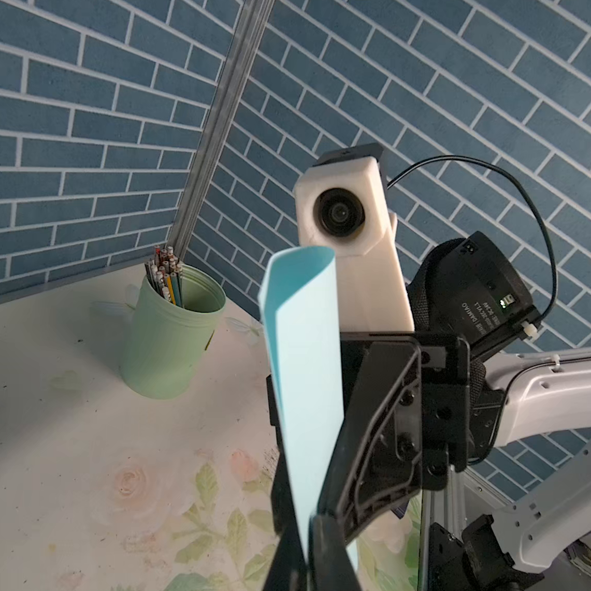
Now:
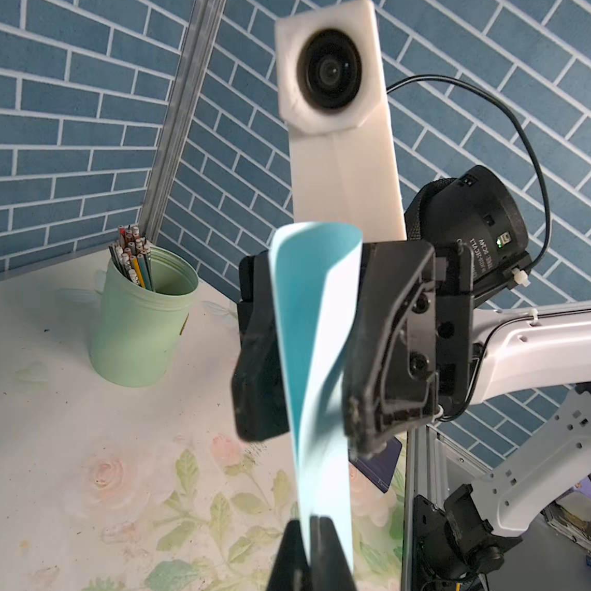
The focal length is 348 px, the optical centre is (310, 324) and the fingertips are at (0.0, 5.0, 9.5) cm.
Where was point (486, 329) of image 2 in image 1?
[507, 374]
